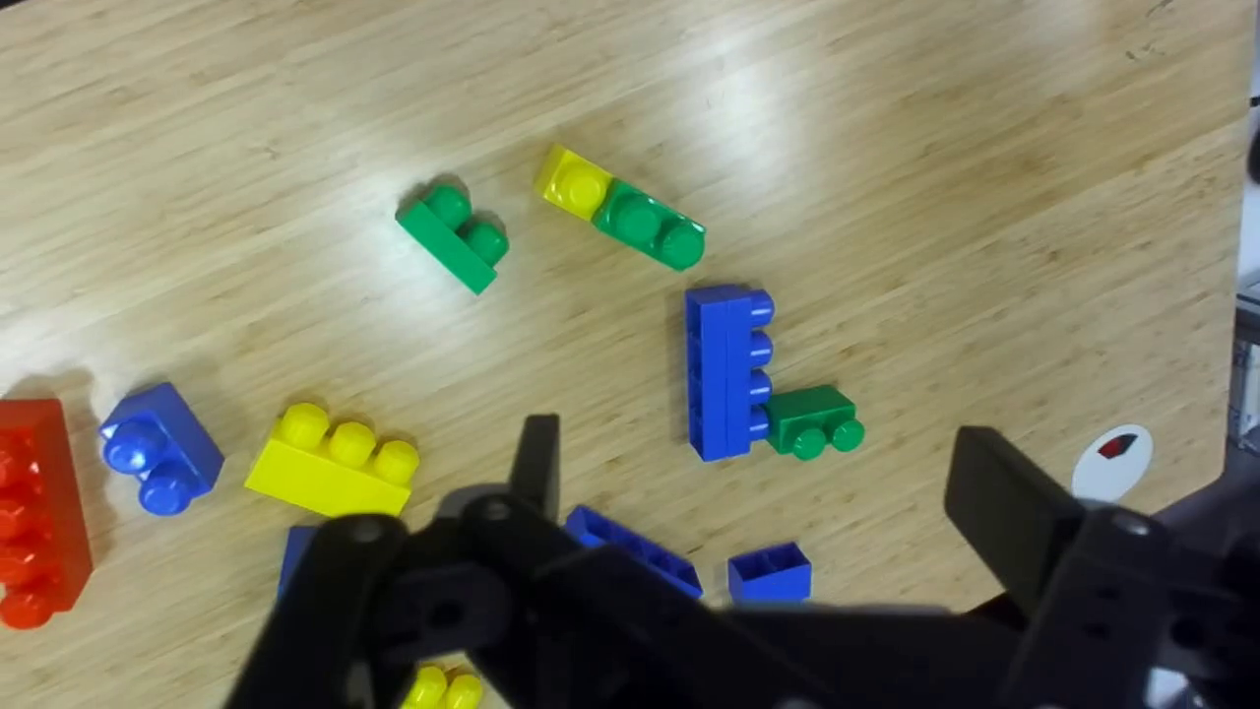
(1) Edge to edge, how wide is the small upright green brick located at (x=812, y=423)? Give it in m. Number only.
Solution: 0.065
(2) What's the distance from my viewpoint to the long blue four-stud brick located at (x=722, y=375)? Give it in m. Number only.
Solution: 0.510
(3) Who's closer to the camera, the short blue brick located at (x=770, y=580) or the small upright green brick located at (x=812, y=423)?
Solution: small upright green brick
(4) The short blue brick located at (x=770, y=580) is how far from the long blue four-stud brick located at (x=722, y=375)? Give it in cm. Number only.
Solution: 21.4
